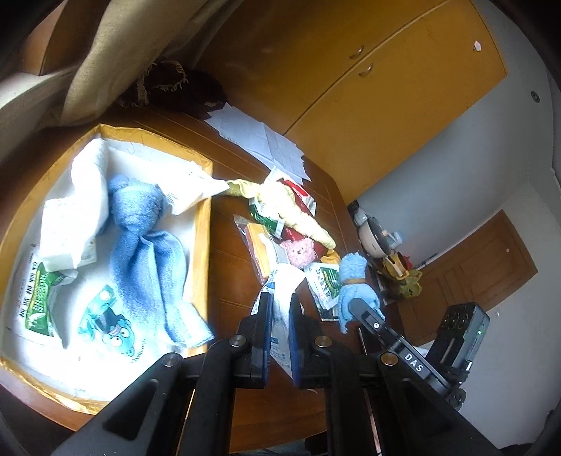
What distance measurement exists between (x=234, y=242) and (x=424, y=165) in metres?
1.86

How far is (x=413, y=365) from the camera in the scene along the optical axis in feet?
0.44

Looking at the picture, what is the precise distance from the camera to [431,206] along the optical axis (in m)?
1.76

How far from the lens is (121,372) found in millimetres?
105

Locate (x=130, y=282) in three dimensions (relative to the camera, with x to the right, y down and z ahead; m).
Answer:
(-0.129, 0.036, 0.157)

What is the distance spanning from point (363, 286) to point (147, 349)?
0.722 feet

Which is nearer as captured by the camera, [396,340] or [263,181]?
[396,340]

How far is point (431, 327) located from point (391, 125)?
8.624 ft

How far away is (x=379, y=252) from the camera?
1.25 metres

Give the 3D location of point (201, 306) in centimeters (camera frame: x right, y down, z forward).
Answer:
(-6.1, 5.2, 16.1)

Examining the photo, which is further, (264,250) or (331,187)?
(331,187)

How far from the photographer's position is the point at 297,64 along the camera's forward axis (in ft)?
1.62

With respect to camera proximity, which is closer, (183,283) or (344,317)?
(183,283)

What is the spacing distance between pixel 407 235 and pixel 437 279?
37.44 inches

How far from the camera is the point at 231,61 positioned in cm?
47.3

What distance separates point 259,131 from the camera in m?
0.57

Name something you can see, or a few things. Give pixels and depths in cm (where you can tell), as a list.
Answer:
- larger blue towel [147,245]: 18.1 cm
- white plastic packet [283,291]
- yellow cloth [291,206]: 33.4 cm
- pink plush [299,250]: 32.8 cm
- white cloth [87,182]
- yellow-rimmed box [203,225]: 21.5 cm

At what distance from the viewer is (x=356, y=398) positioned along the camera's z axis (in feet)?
0.16
